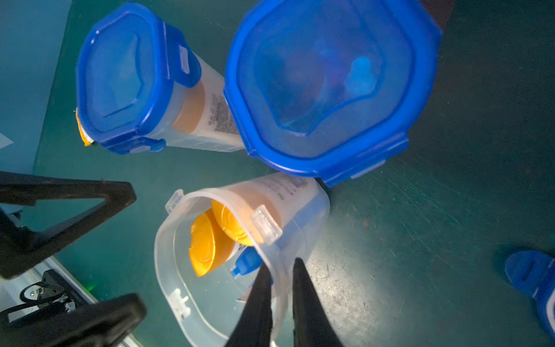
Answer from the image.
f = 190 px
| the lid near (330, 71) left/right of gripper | Right. |
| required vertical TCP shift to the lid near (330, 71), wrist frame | Up 8.3 cm. |
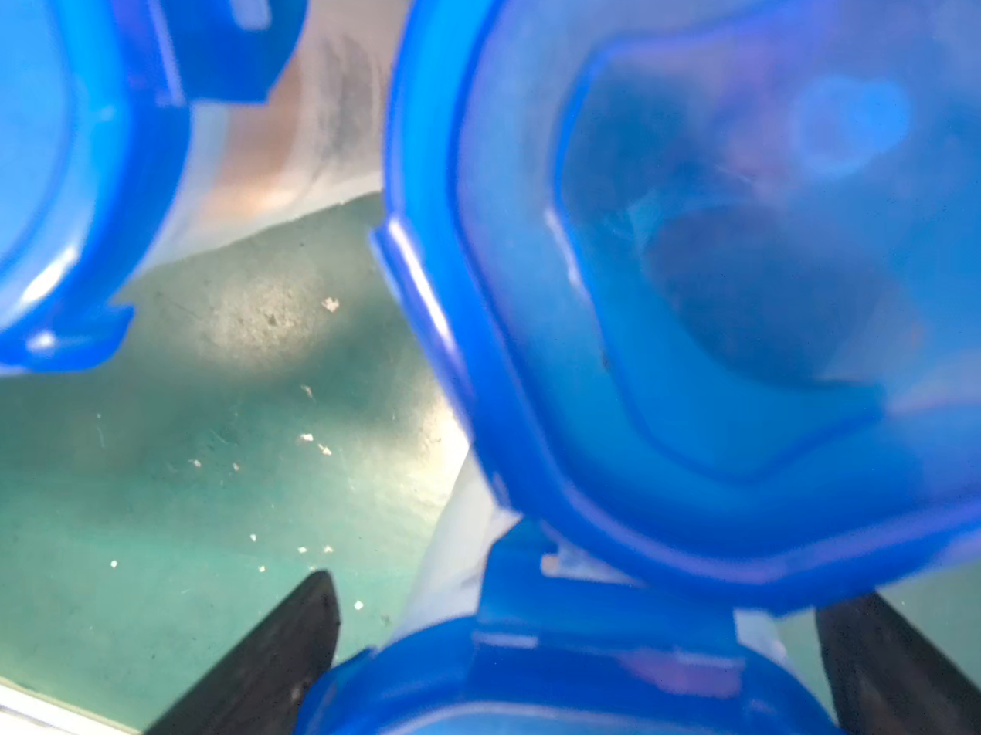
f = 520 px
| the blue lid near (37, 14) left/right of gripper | Left. |
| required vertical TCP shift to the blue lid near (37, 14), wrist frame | Up 8.9 cm. |
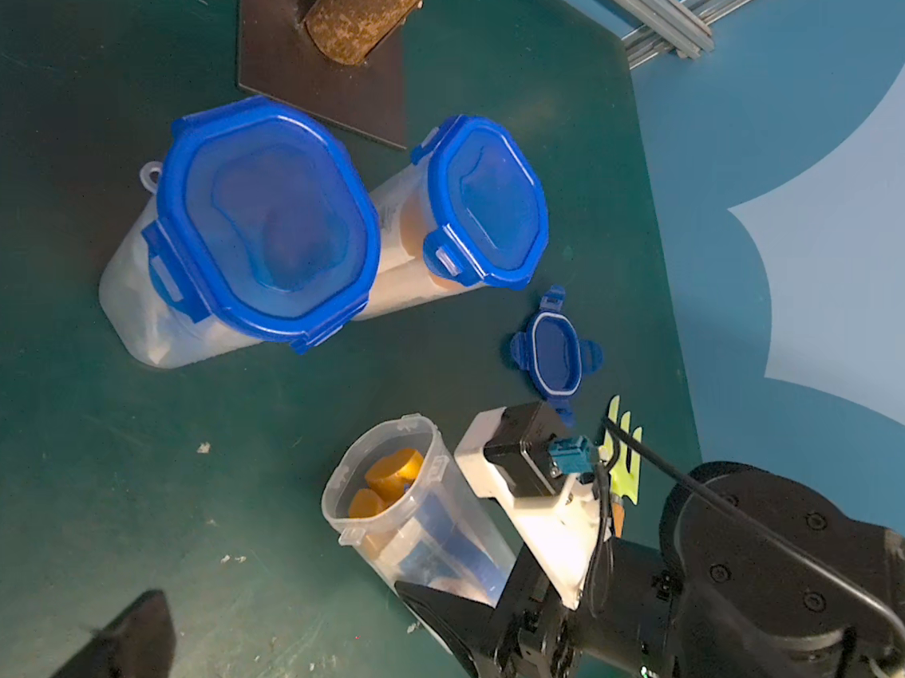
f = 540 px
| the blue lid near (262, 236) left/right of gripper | Left. |
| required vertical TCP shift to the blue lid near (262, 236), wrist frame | Up 1.7 cm. |
